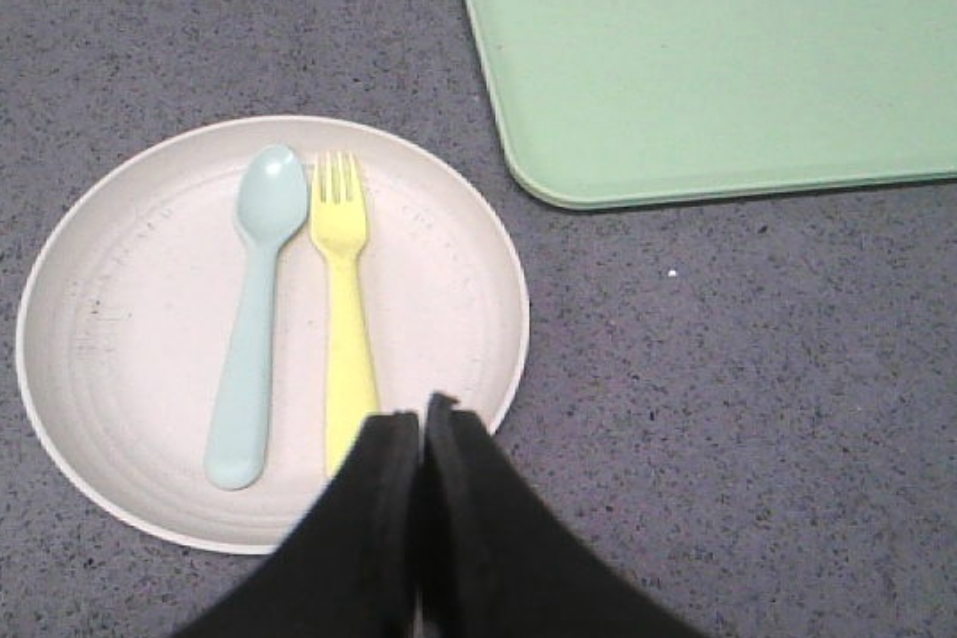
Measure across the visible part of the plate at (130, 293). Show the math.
Physical size ≈ 19.8 cm
Edges: (41, 441), (483, 199)
Apparent size = sqrt((483 - 41)^2 + (441 - 199)^2) = 504 px
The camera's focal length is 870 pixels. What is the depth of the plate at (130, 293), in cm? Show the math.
Distance from the camera = focal length * physical size / apparent size = 870 * 19.8 / 504 = 34.2 cm
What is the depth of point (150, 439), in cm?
34.1
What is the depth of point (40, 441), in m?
0.340
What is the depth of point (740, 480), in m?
0.343
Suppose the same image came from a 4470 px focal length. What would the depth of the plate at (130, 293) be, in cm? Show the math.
Distance from the camera = focal length * physical size / apparent size = 4470 * 19.8 / 504 = 175.6 cm
